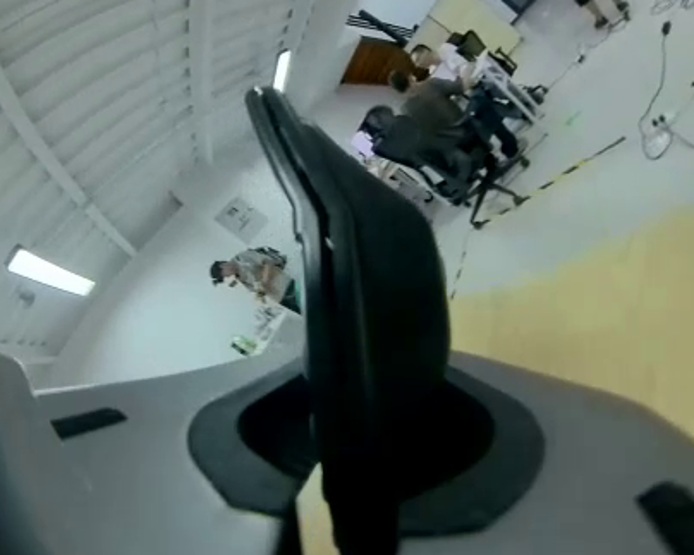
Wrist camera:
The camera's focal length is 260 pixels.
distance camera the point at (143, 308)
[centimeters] approx. 287.3 centimeters
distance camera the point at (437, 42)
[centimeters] approx. 355.2 centimeters
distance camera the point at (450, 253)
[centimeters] approx. 195.6 centimeters
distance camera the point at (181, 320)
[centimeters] approx. 300.9 centimeters
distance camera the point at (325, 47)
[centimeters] approx. 294.7 centimeters
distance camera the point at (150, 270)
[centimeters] approx. 297.2 centimeters
